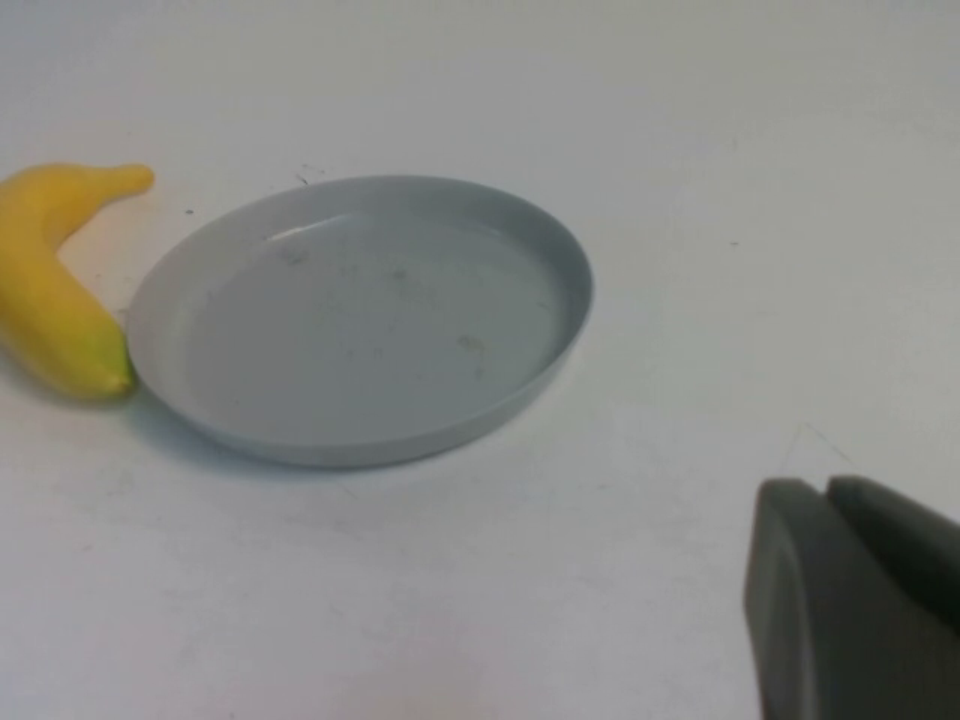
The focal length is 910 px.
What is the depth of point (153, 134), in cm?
54.9
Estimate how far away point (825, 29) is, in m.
0.645
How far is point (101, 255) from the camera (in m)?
0.449
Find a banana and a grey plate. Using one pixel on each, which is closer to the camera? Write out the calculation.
Banana: pixel (57, 330), depth ~ 35.0 cm
Grey plate: pixel (365, 321), depth ~ 39.6 cm
Compare the depths: 35.0 < 39.6
Closer to the camera: banana
